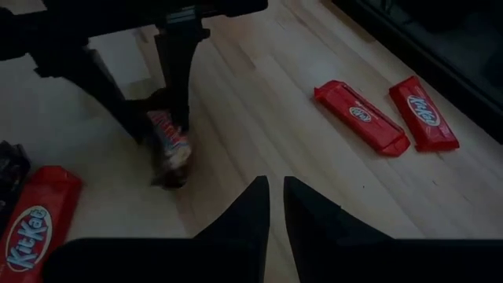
Can you confirm the jaws are lined up with the red candy bar at pixel (380, 132) to within 4 cm? Reply YES or NO.
Answer: NO
What left-right shift would put the TCP in line with the red KitKat bar at pixel (34, 235) (cm)?
Answer: left 13.9 cm
camera view, up or down, to get the fingers pointed at the red KitKat bar at pixel (34, 235)
Answer: down
